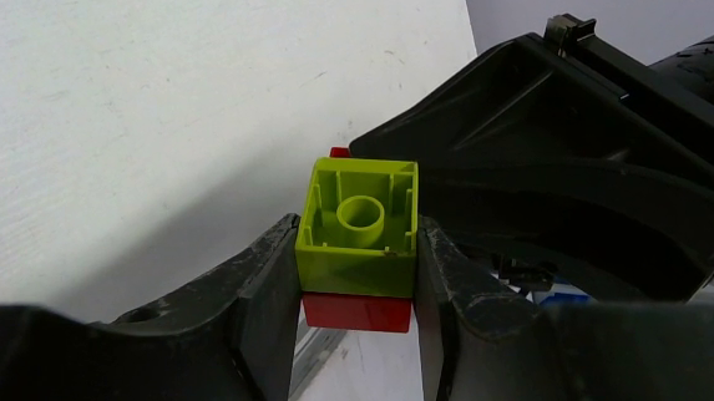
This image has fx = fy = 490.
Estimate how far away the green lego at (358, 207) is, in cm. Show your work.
Real size ≈ 3.9 cm
Endpoints: (353, 294), (361, 160)
Size in pixels = √((361 − 353)² + (294 − 160)²) = 134 px
Depth = focal length × real size ÷ size in pixels = 490 × 3.9 ÷ 134 = 14.3 cm
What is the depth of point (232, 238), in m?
0.32
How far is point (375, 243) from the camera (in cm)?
13.8
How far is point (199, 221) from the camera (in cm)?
29.6
